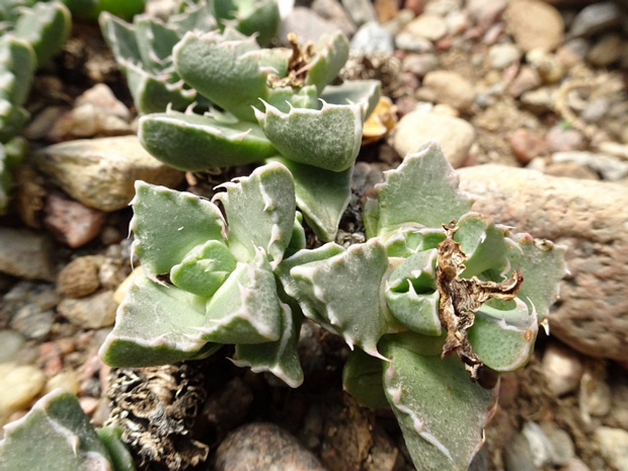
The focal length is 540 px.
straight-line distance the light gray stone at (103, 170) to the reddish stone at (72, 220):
1.5 centimeters
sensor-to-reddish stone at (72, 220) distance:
12.1 centimeters
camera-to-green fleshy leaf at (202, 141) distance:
9.7 centimeters
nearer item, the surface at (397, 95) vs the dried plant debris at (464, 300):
the dried plant debris at (464, 300)
